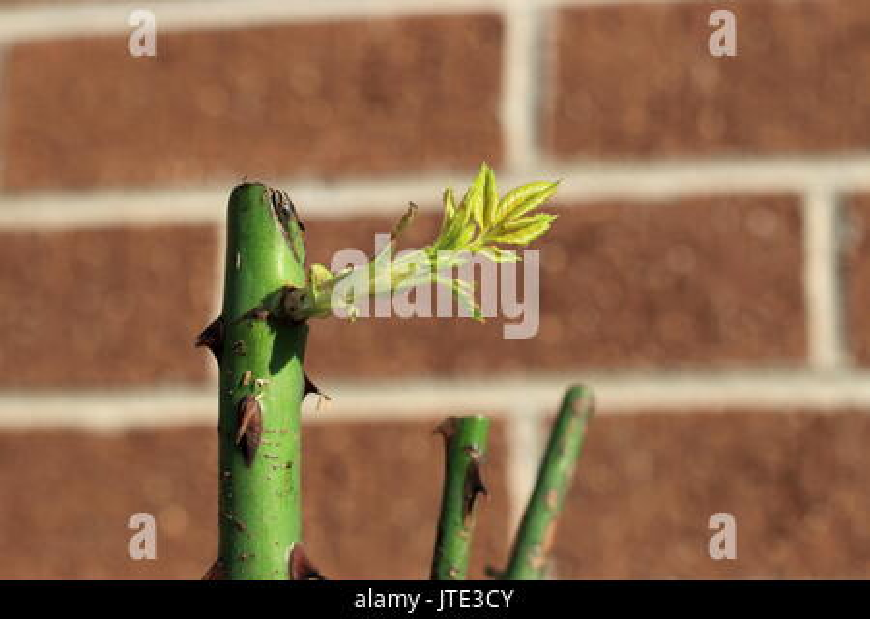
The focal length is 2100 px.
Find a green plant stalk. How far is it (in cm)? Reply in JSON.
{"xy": [265, 382], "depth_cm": 36.4}
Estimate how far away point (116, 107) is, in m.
0.80
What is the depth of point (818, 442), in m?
0.74
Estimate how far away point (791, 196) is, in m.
0.75
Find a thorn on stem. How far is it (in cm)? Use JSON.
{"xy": [472, 484], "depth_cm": 40.1}
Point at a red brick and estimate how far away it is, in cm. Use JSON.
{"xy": [606, 294], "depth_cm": 75.2}
